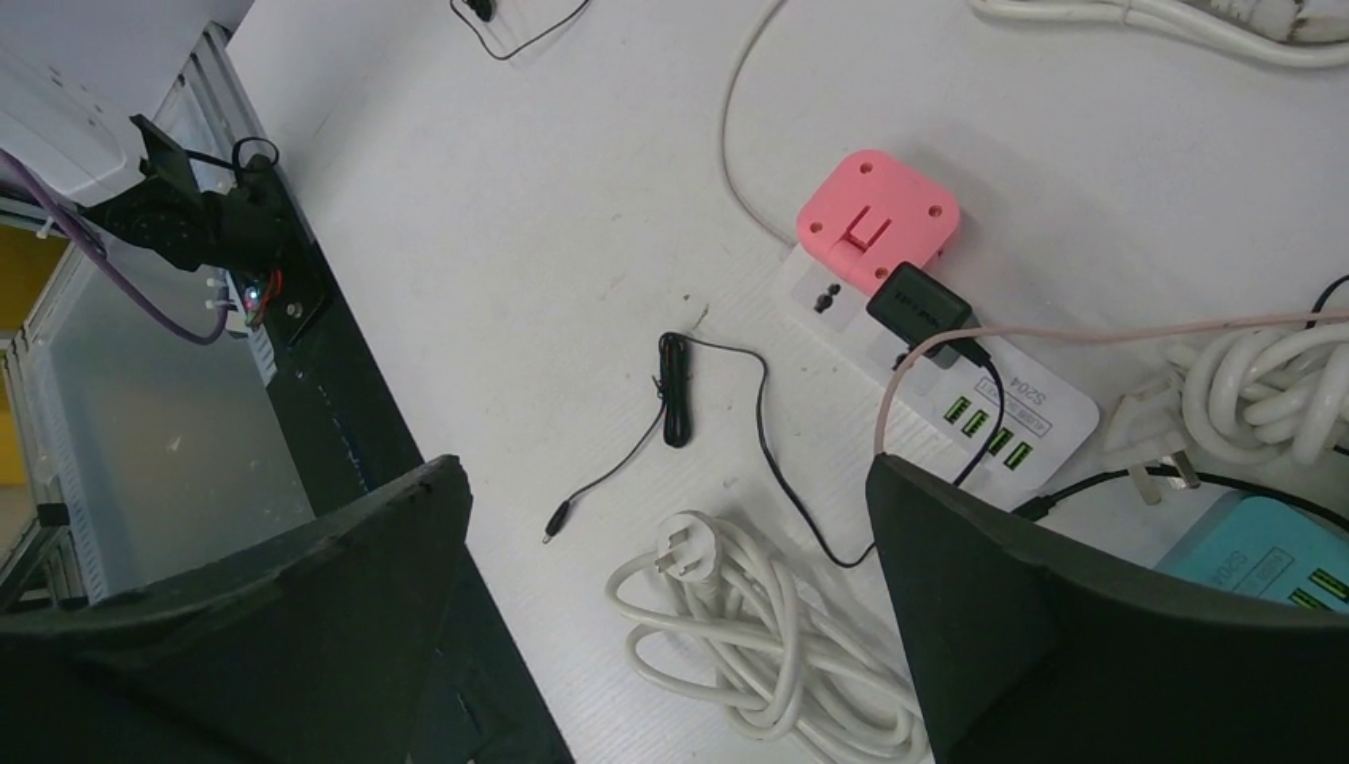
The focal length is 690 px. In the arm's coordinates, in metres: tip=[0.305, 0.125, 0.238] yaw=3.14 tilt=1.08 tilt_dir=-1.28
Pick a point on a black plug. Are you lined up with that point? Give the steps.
Black plug: pixel (920, 304)
Where the gripper would land, going straight down: (884, 471)
Offset right in the image ≈ 0.033 m
Offset up in the image ≈ 0.064 m
Image right, in the arm's axes = (cos(yaw), sin(yaw)) = (cos(3.14), sin(3.14)) = (-1.000, 0.002)
Image up, in the arm's axes = (-sin(yaw), cos(yaw)) = (-0.002, -1.000)
Move = offset right × image right + offset up × image up = 0.033 × (-1.000, 0.002) + 0.064 × (-0.002, -1.000) = (-0.033, -0.064) m
New position = tip + move = (0.305, 0.125) + (-0.033, -0.064) = (0.272, 0.061) m
Length of the move = √((-0.033)² + (-0.064)²) = 0.072 m
Lined up (within 0.02 m)? 0.072 ≥ 0.02, so no
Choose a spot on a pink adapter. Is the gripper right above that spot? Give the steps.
Pink adapter: pixel (877, 223)
Where the gripper would land, going straight down: (884, 471)
Offset right in the image ≈ 0.011 m
Offset up in the image ≈ 0.112 m
Image right, in the arm's axes = (cos(yaw), sin(yaw)) = (cos(3.14), sin(3.14)) = (-1.000, 0.002)
Image up, in the arm's axes = (-sin(yaw), cos(yaw)) = (-0.002, -1.000)
Move = offset right × image right + offset up × image up = 0.011 × (-1.000, 0.002) + 0.112 × (-0.002, -1.000) = (-0.011, -0.112) m
New position = tip + move = (0.305, 0.125) + (-0.011, -0.112) = (0.294, 0.013) m
Length of the move = √((-0.011)² + (-0.112)²) = 0.113 m
Lined up (within 0.02 m)? 0.113 ≥ 0.02, so no
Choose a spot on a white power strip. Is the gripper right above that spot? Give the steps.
White power strip: pixel (1018, 417)
Where the gripper would land, going straight down: (884, 471)
Offset right in the image ≈ 0.063 m
Offset up in the image ≈ 0.022 m
Image right, in the arm's axes = (cos(yaw), sin(yaw)) = (cos(3.14), sin(3.14)) = (-1.000, 0.002)
Image up, in the arm's axes = (-sin(yaw), cos(yaw)) = (-0.002, -1.000)
Move = offset right × image right + offset up × image up = 0.063 × (-1.000, 0.002) + 0.022 × (-0.002, -1.000) = (-0.063, -0.022) m
New position = tip + move = (0.305, 0.125) + (-0.063, -0.022) = (0.242, 0.103) m
Length of the move = √((-0.063)² + (-0.022)²) = 0.067 m
Lined up (within 0.02 m)? 0.067 ≥ 0.02, so no
